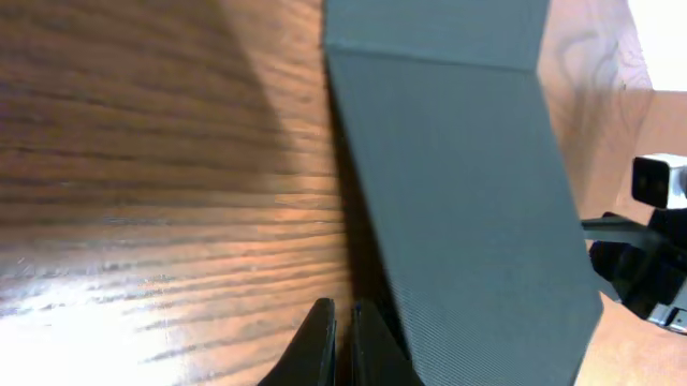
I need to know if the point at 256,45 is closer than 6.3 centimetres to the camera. No
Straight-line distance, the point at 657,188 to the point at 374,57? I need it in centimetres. It comes to 29.7 centimetres.
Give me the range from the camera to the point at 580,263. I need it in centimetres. Approximately 23.4 centimetres.
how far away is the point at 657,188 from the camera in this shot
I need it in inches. About 11.4 inches.
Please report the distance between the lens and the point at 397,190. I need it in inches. 5.3 inches, roughly.
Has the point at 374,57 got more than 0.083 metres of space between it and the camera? Yes
